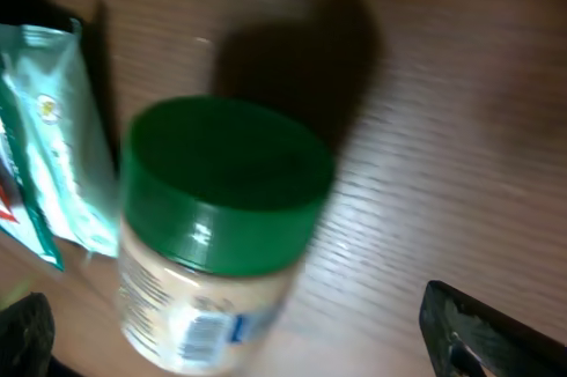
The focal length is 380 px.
(1) Robot gripper fingers open to 100 millimeters: is the green lid too wide to fit between them?
(1) Yes
(2) No
Solution: (2) No
(2) with the green lid as reference, is the white barcode label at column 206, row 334 up or down in the image
(1) down
(2) up
Solution: (1) down
